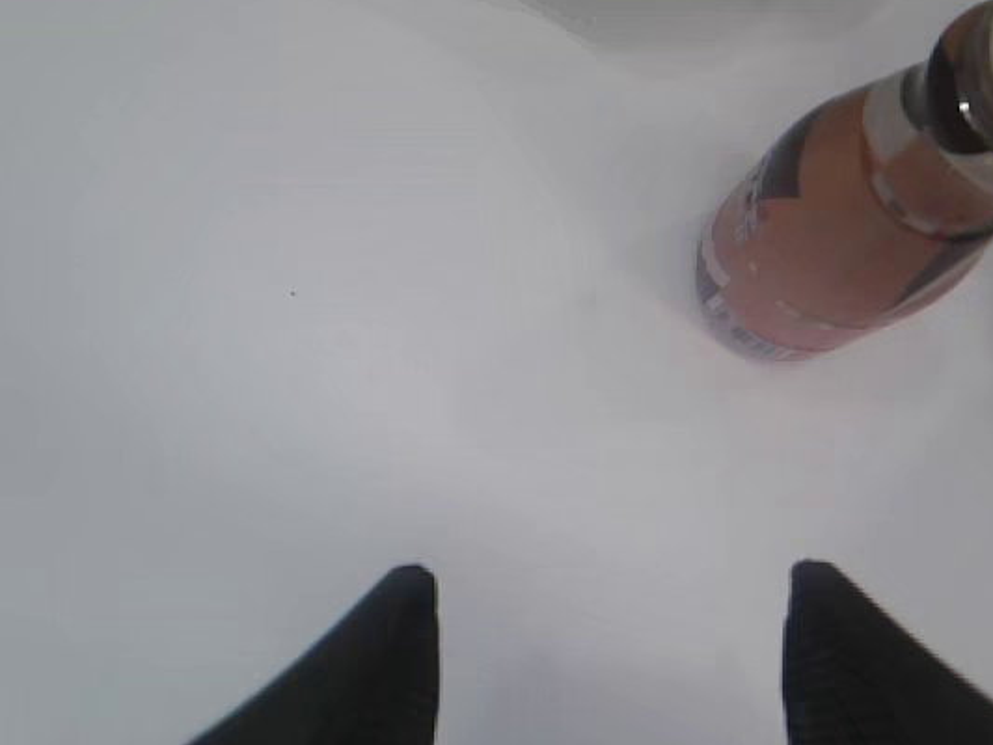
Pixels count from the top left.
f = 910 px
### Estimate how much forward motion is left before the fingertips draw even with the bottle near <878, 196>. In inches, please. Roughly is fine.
The bottle near <878, 196> is 3 in ahead.

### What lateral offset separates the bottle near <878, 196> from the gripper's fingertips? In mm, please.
My estimate is 55 mm to the right.

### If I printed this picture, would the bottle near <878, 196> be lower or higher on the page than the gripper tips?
In the picture, the bottle near <878, 196> appears higher than the gripper tips.

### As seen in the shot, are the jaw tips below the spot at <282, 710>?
No.

